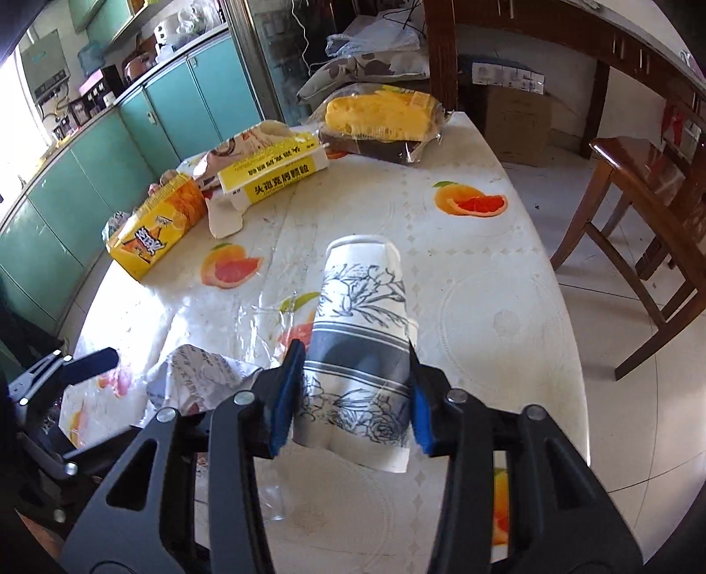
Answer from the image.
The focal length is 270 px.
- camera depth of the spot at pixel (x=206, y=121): 104.7 cm
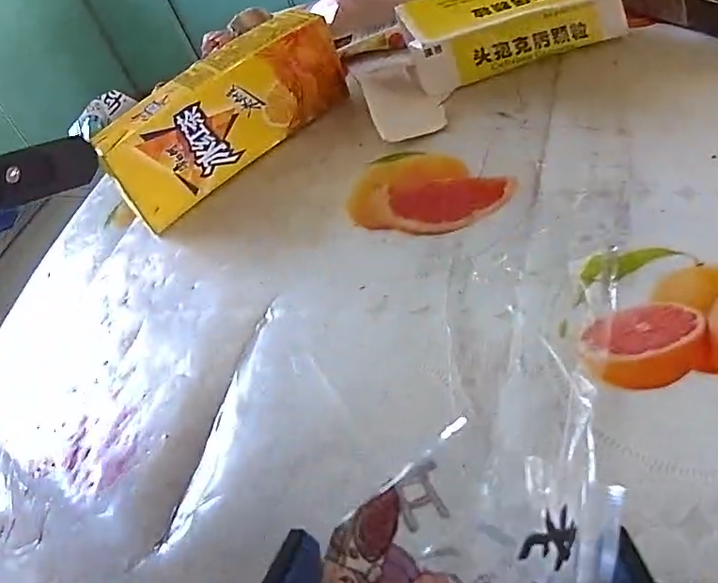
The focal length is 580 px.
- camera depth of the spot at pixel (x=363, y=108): 30.5 cm
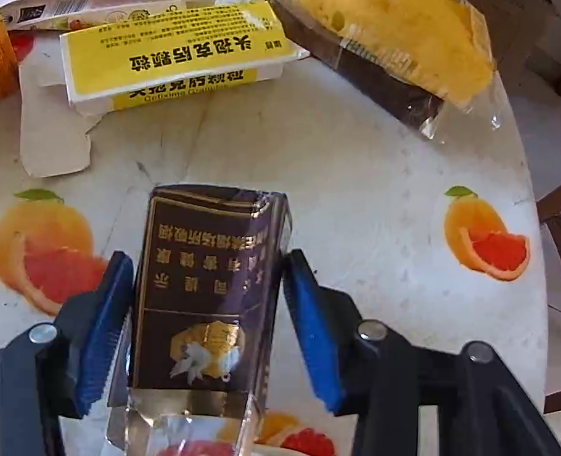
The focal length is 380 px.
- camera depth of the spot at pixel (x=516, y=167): 23.8 cm
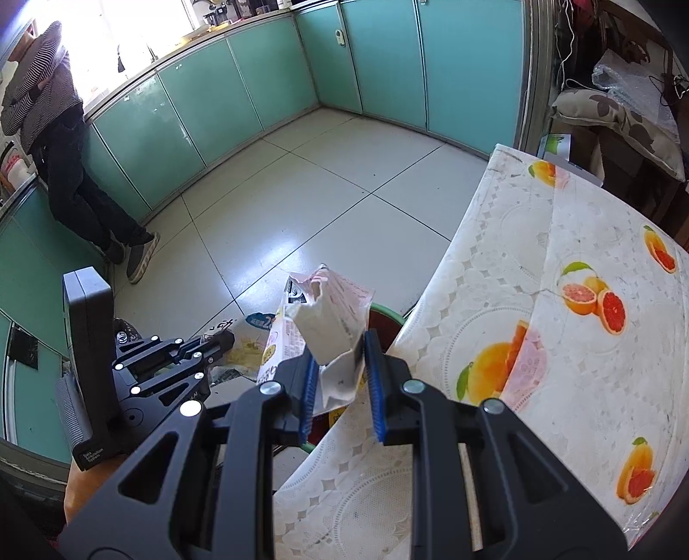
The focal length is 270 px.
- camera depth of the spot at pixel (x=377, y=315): 41.1 cm
